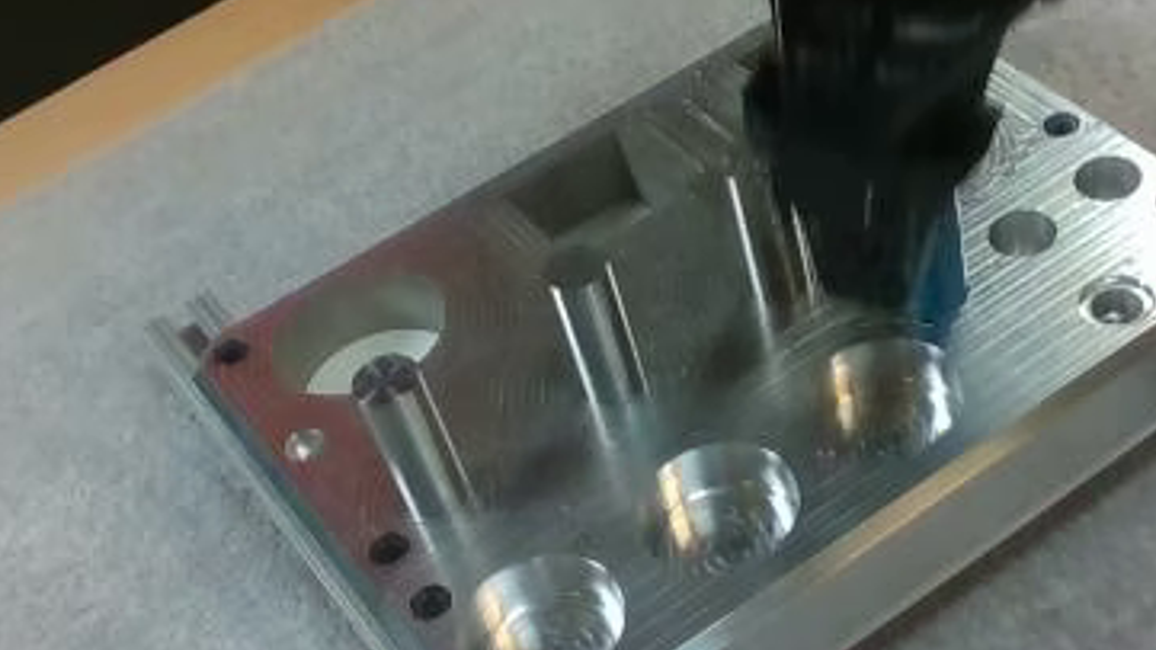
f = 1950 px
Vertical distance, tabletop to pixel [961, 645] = 0.0 cm
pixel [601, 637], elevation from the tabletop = 5.1 cm
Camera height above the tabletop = 40.7 cm
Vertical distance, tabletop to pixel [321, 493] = 5.3 cm
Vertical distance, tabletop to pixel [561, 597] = 5.2 cm
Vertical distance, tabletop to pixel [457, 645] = 5.2 cm
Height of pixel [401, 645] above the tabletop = 5.1 cm
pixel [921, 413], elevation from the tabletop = 5.5 cm
